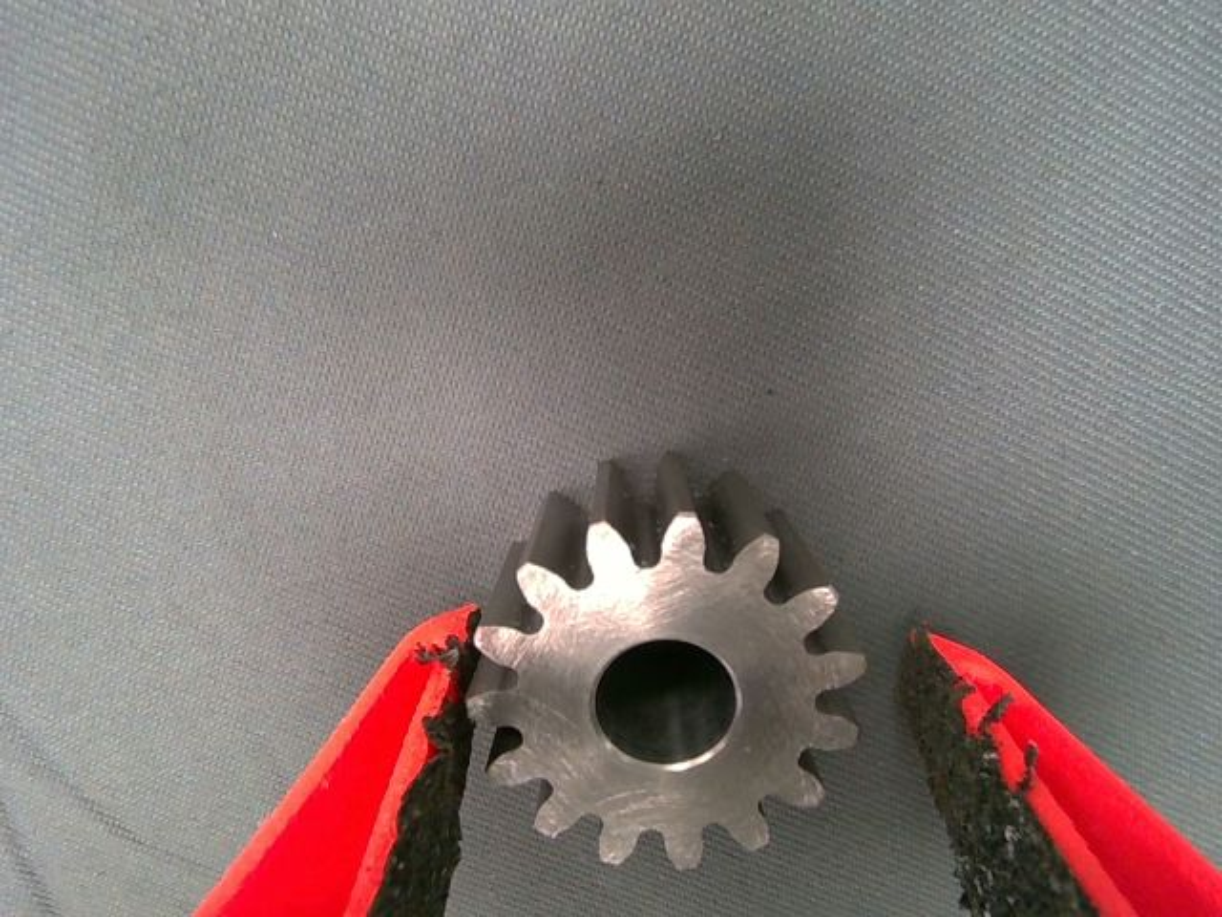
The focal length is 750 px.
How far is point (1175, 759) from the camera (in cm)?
10.8
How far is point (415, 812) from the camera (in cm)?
6.7
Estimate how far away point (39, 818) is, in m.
0.111
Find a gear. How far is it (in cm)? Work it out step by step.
Pixel: (659, 663)
Edges: (506, 784), (808, 555)
Size in the image = sqrt((808 - 506)^2 + (784 - 555)^2) = 379 px
Actual size: about 4.1 cm
Distance from the camera = focal length * actual size / size in the image = 750 * 4.1 / 379 = 8.1 cm
